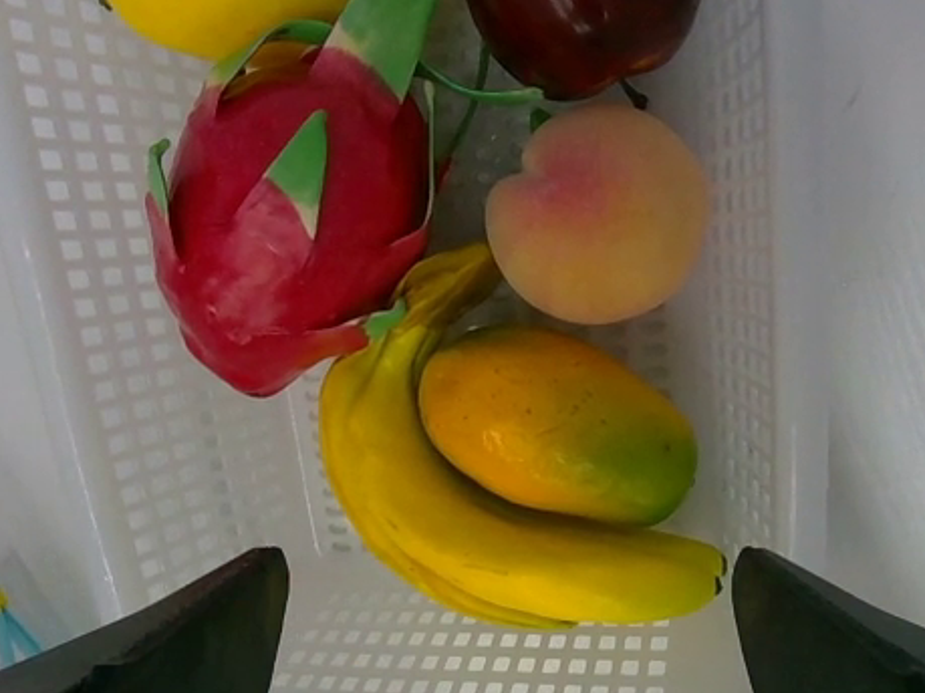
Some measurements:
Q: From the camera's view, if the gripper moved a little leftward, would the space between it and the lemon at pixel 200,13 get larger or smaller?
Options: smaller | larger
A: smaller
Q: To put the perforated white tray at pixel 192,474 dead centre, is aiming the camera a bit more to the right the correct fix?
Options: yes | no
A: no
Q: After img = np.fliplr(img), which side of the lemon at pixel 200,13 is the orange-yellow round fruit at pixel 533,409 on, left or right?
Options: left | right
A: left
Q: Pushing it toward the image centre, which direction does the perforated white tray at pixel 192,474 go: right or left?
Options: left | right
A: right
